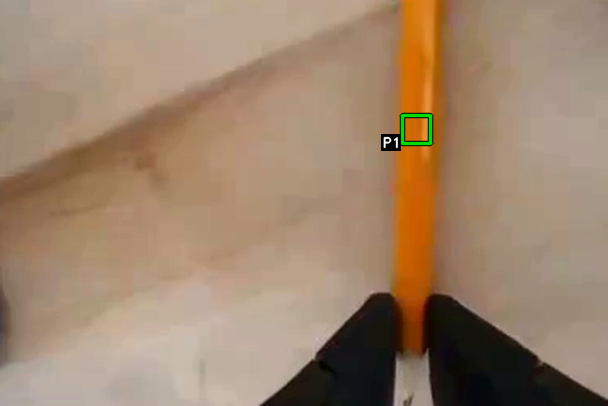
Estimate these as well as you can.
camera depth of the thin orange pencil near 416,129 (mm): 103
